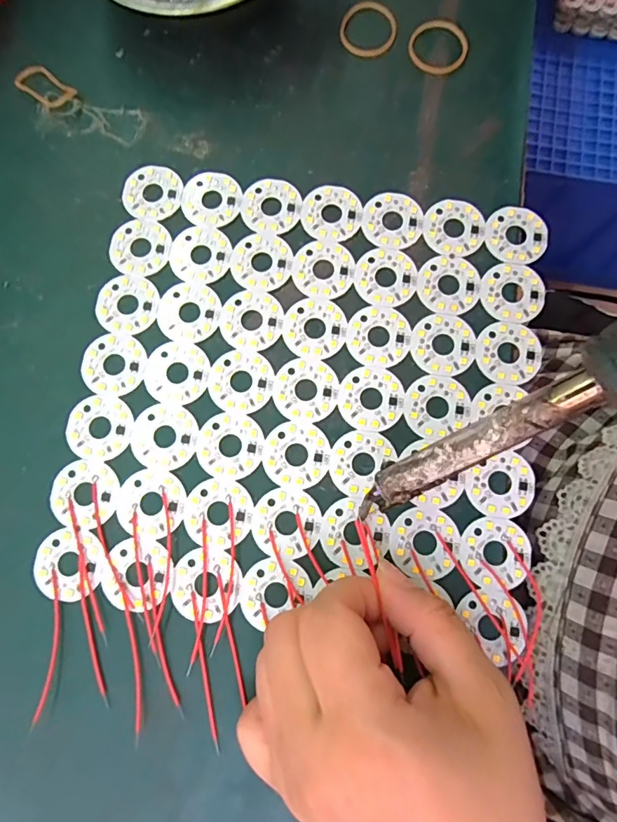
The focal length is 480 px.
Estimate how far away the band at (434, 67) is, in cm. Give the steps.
Edge pixels: (407, 47), (469, 47)
True size ≈ 3.4 cm
Size in pixels = 469 − 407 = 62 px
Distance = focal length × true size ÷ size in pixels = 480 × 3.4 ÷ 62 = 26.3 cm
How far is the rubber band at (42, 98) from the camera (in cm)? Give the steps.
Edge pixels: (20, 71), (68, 104)
True size ≈ 3.1 cm
Size in pixels = √((68 − 20)² + (104 − 71)²) = 58 px
Distance = focal length × true size ÷ size in pixels = 480 × 3.1 ÷ 58 = 25.7 cm
